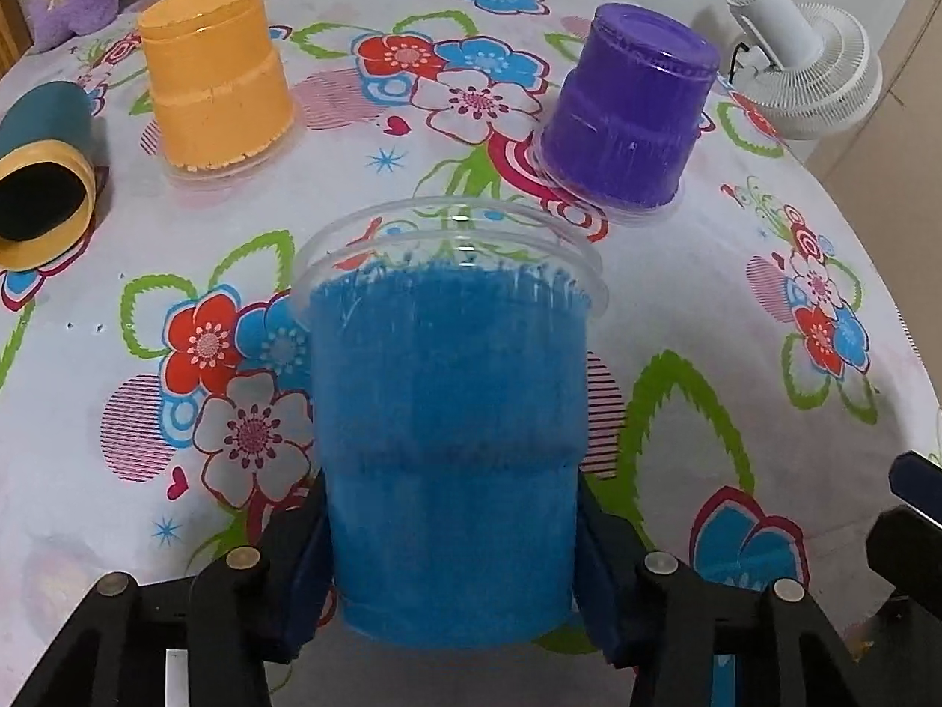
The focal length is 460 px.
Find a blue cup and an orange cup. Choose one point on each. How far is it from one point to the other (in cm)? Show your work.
Blue cup: pixel (447, 313), depth ≈ 8.0 cm
Orange cup: pixel (218, 87), depth ≈ 14.2 cm
Offset across the image ≈ 13.1 cm
Depth offset = 14.2 − 8.0 = 6.2 cm
Total distance = √(offset across the image² + depth offset²) = √(13.1² + 6.2²) = 14.5 cm
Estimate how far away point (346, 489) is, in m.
0.086
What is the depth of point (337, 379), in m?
0.087
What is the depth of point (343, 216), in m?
0.174
